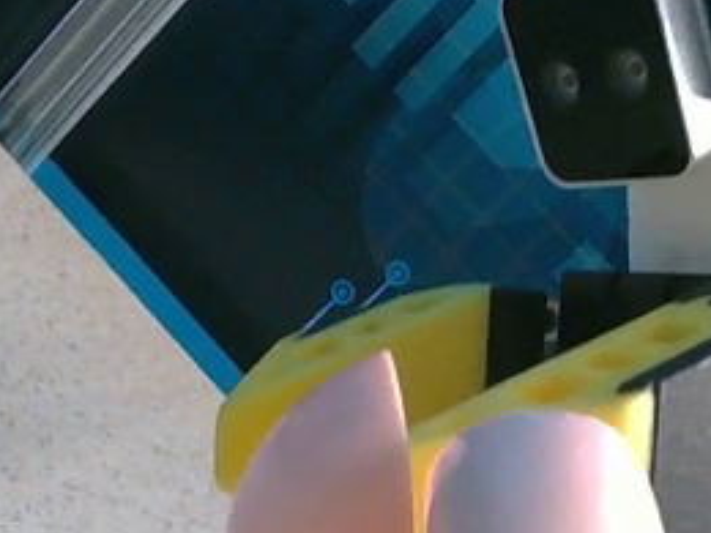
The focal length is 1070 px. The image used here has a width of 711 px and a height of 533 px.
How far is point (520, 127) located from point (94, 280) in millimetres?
299

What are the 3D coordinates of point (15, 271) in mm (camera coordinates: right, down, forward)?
(-193, 5, 660)

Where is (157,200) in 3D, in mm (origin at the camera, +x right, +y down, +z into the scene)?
(-142, -46, 829)

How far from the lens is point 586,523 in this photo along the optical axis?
0.081 m

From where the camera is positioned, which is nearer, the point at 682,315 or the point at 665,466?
the point at 665,466

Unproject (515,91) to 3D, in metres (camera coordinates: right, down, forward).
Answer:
(0.111, -0.119, 0.739)

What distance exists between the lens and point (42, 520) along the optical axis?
49.8 cm

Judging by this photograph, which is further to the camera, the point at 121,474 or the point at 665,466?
the point at 121,474

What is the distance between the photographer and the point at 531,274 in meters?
0.734

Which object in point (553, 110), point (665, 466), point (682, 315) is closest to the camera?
point (665, 466)

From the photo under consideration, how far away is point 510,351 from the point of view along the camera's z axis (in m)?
0.211

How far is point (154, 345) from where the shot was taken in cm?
71.6

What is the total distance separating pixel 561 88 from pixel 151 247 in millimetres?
650

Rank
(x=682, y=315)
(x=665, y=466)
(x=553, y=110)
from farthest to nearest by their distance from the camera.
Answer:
(x=553, y=110), (x=682, y=315), (x=665, y=466)

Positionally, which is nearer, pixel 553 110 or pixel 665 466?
pixel 665 466

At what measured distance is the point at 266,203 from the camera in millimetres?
800

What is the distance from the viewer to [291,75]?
79.3 cm

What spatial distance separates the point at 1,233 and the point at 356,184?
0.233 metres

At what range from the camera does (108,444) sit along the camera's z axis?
1.917ft

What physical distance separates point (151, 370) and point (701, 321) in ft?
1.835

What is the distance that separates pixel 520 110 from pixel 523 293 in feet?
1.779

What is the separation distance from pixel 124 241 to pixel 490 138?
0.288 metres

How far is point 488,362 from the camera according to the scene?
8.17 inches
